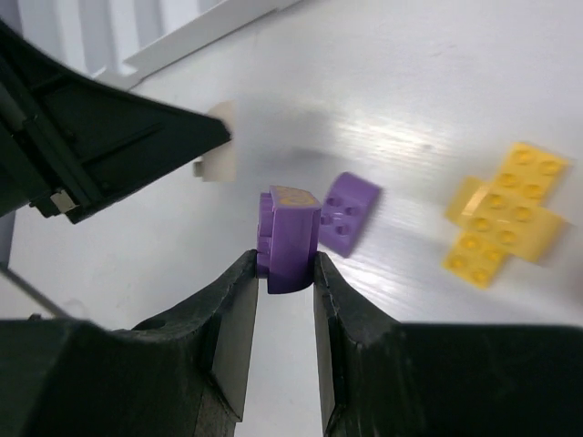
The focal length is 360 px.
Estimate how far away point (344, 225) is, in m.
0.267
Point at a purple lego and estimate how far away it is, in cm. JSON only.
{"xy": [288, 227], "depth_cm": 13.2}
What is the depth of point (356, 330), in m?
0.072
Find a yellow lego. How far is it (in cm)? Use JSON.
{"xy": [475, 259], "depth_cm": 23.5}
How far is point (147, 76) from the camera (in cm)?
39.0
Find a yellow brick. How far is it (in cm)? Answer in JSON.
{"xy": [529, 173], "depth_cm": 21.9}
